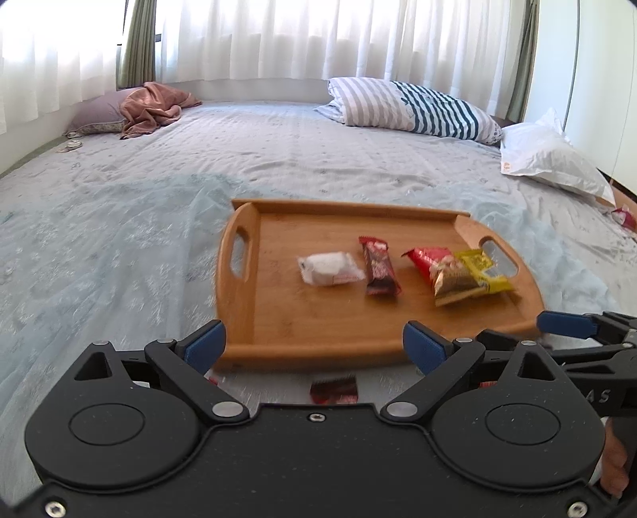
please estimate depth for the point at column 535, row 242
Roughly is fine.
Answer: Its depth is about 17 inches.
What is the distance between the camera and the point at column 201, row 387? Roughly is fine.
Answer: Estimated at 3 inches.
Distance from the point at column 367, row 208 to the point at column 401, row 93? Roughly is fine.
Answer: About 42 inches, straight-line.
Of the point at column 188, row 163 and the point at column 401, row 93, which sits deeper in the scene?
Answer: It would be the point at column 401, row 93.
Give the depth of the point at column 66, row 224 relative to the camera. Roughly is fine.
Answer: The point at column 66, row 224 sits about 14 inches away.
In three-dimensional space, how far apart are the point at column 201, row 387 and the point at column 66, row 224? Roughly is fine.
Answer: That's roughly 18 inches.
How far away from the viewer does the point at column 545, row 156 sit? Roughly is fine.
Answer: It's roughly 31 inches from the lens.
